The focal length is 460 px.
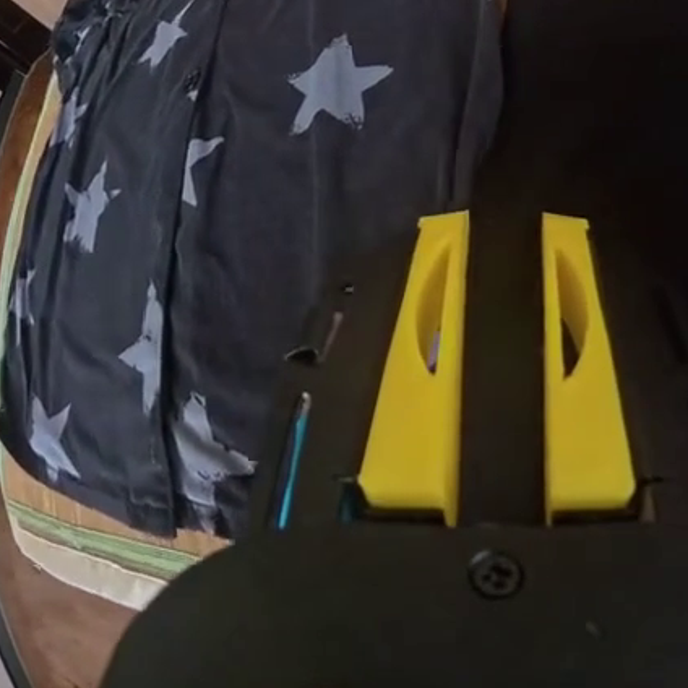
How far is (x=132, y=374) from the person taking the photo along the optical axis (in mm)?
326

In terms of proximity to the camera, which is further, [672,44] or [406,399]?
[672,44]

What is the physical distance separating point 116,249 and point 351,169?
22.6 centimetres

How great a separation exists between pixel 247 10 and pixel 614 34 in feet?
1.009

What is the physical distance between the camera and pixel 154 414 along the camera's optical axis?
30.2cm

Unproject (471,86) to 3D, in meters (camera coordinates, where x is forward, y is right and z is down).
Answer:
(0.222, 0.065, -0.142)

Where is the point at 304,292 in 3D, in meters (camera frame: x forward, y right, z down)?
(0.260, -0.022, -0.027)

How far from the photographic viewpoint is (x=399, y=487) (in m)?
0.072

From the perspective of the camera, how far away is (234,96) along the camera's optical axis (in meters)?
0.315

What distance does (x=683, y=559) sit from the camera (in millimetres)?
45

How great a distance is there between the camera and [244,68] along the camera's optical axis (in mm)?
316

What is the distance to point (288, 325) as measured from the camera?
264mm

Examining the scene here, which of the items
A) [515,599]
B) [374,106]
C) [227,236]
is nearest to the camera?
[515,599]

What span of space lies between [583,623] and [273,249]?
10.03 inches

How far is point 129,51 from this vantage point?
0.436 meters

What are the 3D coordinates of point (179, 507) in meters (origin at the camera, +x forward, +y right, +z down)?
(0.288, -0.107, 0.103)

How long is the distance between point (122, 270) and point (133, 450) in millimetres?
132

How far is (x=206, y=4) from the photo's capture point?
36.8 cm

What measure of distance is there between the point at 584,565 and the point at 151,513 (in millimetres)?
306

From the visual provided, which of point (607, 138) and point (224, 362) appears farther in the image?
point (224, 362)

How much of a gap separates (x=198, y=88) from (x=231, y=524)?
30.5 cm

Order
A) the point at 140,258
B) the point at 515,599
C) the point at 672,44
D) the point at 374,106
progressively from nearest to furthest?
the point at 515,599 < the point at 672,44 < the point at 374,106 < the point at 140,258

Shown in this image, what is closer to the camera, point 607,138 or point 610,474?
point 610,474
